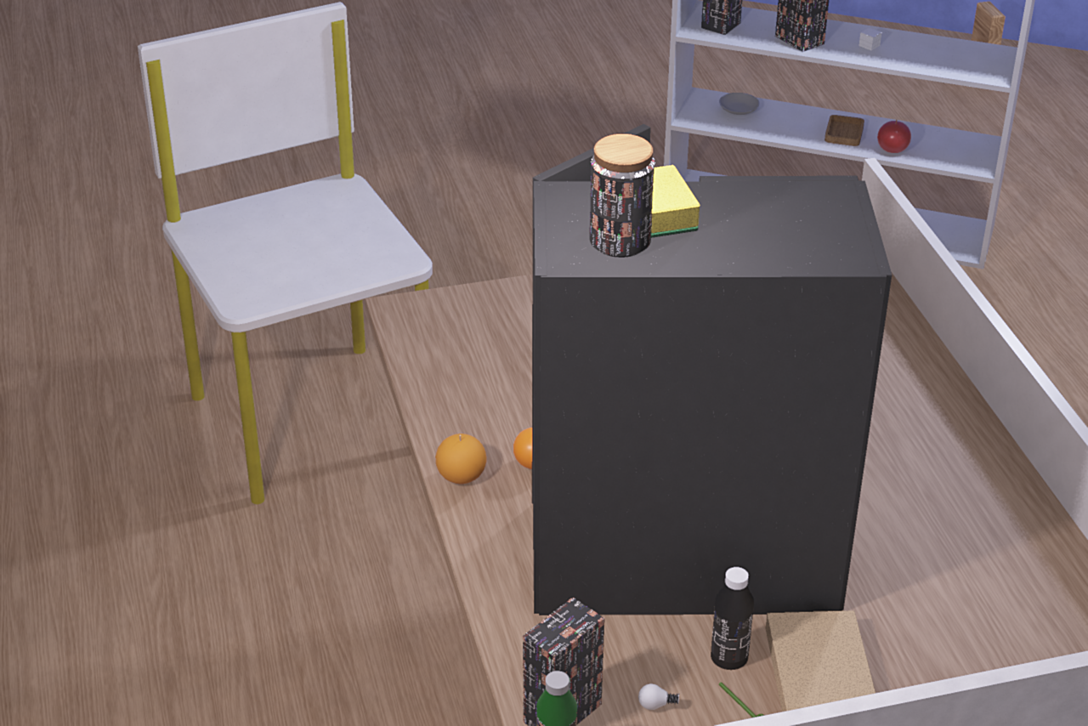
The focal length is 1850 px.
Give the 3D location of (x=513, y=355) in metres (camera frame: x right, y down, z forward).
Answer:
(-0.052, -0.012, 3.163)

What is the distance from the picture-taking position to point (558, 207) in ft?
8.009

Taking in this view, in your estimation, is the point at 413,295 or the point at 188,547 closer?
the point at 413,295

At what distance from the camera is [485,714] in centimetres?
331.4

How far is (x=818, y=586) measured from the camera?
2637 millimetres

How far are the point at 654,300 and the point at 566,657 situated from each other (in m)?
0.477

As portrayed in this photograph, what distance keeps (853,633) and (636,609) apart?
1.017ft

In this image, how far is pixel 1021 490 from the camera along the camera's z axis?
2891mm

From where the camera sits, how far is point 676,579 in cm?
262.6

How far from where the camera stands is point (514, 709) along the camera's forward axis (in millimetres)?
2522

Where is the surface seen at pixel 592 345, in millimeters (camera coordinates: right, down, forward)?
(62, -22, 2375)

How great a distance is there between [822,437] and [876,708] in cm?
54.3

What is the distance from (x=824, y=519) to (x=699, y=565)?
18.9 centimetres

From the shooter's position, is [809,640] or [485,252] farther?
[485,252]

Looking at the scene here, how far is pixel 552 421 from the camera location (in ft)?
8.036

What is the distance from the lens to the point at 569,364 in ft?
7.850

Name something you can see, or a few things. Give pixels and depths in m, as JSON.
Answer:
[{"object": "box", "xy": [567, 654], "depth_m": 2.393}, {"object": "sponge", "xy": [672, 204], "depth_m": 2.372}]

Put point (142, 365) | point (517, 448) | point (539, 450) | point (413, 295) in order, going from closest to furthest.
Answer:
point (539, 450) < point (517, 448) < point (413, 295) < point (142, 365)
